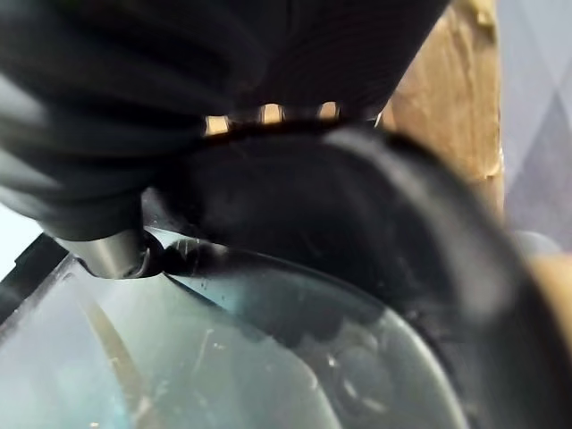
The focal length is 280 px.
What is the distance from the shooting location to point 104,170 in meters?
0.081

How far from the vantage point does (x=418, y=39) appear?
0.236ft

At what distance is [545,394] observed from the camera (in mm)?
70

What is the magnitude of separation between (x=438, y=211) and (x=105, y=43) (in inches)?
4.04

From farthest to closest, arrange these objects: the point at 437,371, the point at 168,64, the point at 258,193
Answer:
1. the point at 258,193
2. the point at 437,371
3. the point at 168,64

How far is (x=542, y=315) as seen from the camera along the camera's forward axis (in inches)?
3.00

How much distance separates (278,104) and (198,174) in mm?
31

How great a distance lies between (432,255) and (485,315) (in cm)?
2.3

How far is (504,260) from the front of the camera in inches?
2.62

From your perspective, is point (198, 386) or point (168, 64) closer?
point (168, 64)

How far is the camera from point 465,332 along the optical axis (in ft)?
0.293

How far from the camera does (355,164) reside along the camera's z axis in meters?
0.102

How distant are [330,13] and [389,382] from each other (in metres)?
0.092

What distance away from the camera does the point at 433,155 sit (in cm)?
10.0

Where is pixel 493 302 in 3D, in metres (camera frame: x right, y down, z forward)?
(0.066, 0.022, 0.085)

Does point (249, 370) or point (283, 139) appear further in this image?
point (249, 370)

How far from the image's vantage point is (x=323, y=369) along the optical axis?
0.068 m

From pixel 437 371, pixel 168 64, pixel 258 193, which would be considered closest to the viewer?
pixel 168 64

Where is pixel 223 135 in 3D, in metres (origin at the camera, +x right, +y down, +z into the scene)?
(-0.014, -0.026, 0.080)

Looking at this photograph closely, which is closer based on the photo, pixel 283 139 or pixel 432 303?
pixel 283 139

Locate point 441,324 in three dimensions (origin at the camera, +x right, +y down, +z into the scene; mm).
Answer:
(57, 33, 97)

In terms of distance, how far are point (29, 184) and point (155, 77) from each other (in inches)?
1.91

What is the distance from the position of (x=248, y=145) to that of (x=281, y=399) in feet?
0.209
